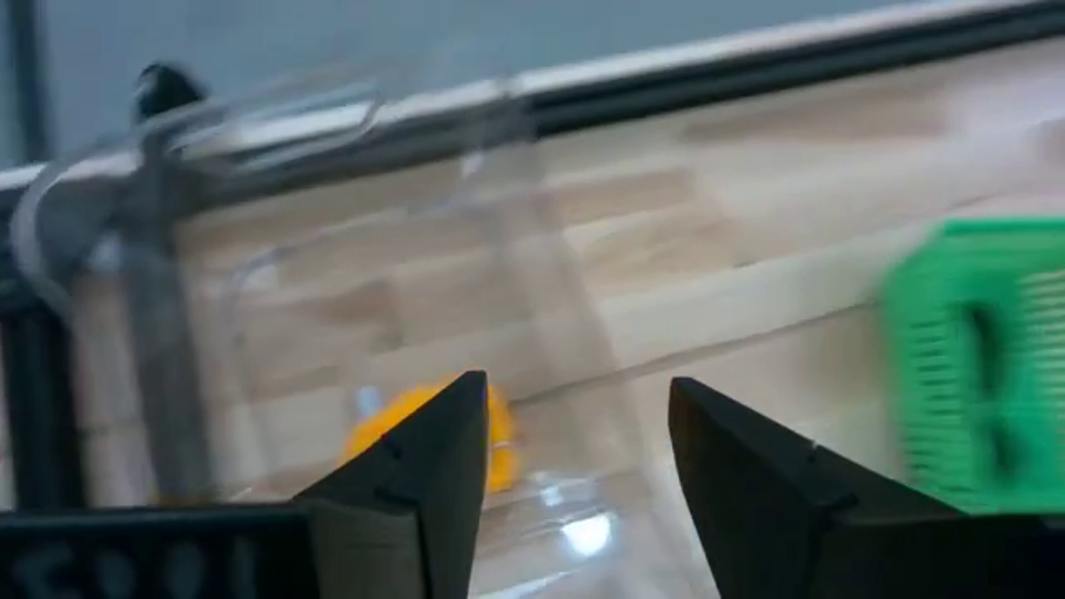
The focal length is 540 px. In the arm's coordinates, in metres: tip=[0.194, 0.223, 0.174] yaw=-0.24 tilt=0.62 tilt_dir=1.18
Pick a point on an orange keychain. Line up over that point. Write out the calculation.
Orange keychain: at (501, 455)
Where the gripper would land: (523, 430)
Offset right in the image ≈ -0.010 m
Offset up in the image ≈ -0.012 m
Image right, in the arm's axes = (cos(yaw), sin(yaw)) = (cos(-0.24), sin(-0.24)) = (0.971, -0.238)
Image up, in the arm's axes = (-sin(yaw), cos(yaw)) = (0.238, 0.971)
Move = offset right × image right + offset up × image up = -0.010 × (0.971, -0.238) + (-0.012) × (0.238, 0.971) = (-0.013, -0.009) m
Target = tip + move = (0.194, 0.223) + (-0.013, -0.009) = (0.181, 0.214) m
Length of the move = √((-0.013)² + (-0.009)²) = 0.016 m
Lined up already (within 0.02 m)? 0.016 < 0.02, so yes
